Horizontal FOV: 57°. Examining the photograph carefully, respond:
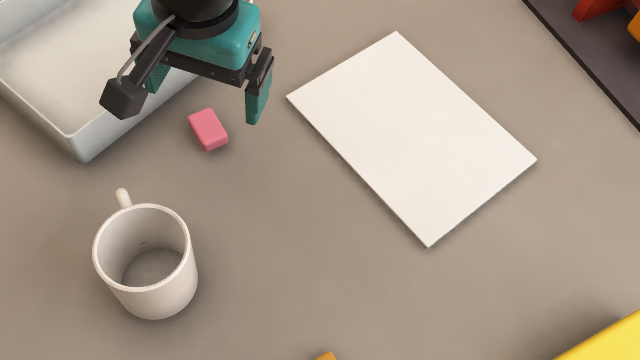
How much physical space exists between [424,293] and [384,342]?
66mm

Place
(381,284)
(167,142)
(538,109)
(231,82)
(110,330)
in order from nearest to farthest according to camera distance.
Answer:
(231,82)
(110,330)
(381,284)
(167,142)
(538,109)

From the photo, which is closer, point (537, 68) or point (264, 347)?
point (264, 347)

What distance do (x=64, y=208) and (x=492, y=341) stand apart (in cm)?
44.8

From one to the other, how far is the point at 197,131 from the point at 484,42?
390 mm

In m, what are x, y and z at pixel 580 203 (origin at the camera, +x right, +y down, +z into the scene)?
(0.291, 0.026, 0.651)

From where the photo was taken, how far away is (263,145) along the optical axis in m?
0.653

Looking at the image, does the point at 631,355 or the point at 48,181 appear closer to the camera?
the point at 631,355

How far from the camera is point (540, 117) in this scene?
70.6cm

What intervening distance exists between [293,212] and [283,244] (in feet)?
0.125

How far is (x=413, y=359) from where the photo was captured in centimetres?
55.1

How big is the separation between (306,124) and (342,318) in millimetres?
228

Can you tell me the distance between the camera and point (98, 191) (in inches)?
23.95

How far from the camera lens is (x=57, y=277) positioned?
22.06 inches

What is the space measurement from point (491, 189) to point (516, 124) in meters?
0.106

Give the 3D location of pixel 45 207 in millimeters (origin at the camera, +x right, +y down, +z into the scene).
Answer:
(-280, 28, 595)

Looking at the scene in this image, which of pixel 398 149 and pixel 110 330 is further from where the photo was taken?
pixel 398 149

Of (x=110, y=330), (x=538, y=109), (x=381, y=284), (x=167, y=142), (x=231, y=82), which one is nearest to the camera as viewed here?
(x=231, y=82)

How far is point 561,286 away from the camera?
60.0 centimetres

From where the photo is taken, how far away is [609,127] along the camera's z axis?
2.323 ft

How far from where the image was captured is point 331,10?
764 mm

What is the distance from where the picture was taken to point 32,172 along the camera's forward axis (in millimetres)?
613

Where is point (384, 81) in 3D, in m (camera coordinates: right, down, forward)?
(0.078, -0.119, 0.703)
